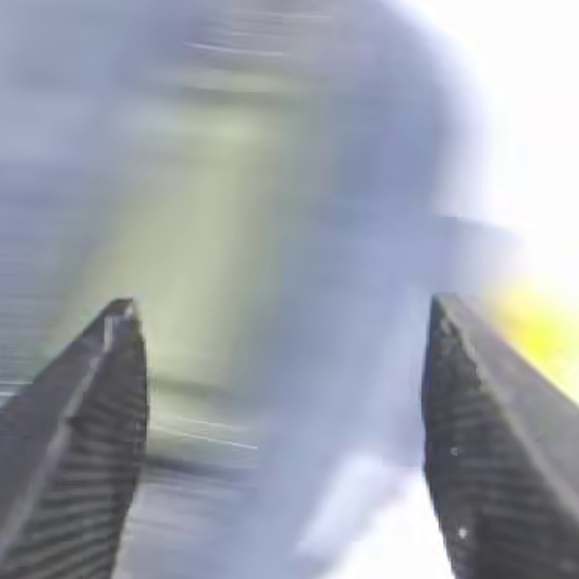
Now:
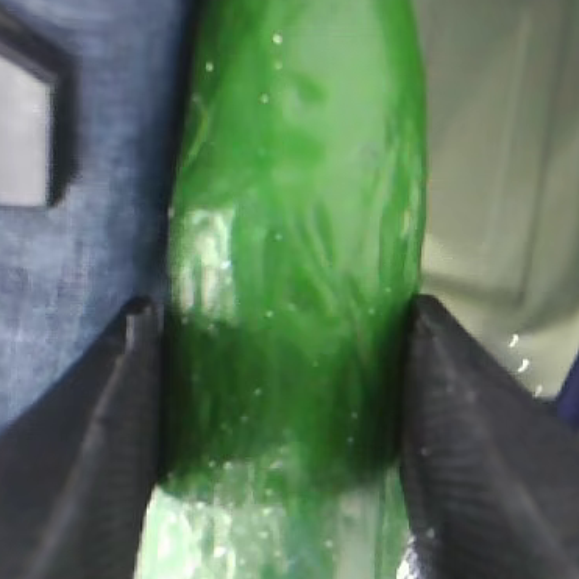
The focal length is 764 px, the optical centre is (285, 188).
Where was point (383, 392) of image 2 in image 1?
moved
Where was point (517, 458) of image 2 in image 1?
on the gripper
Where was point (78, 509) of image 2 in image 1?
on the gripper
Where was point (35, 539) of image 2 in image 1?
on the gripper
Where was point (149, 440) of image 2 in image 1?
on the gripper
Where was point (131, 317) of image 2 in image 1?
on the gripper
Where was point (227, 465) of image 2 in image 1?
out of view
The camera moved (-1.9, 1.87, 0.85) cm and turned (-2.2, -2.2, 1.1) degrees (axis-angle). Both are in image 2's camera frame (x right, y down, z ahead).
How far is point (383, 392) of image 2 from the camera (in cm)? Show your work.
Same point in image 1: it moved, so can't triangulate
Depth ≈ 10.7 cm
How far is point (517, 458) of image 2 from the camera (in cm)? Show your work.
Same point in image 1: it moves with the camera, so can't triangulate
Depth ≈ 7.6 cm
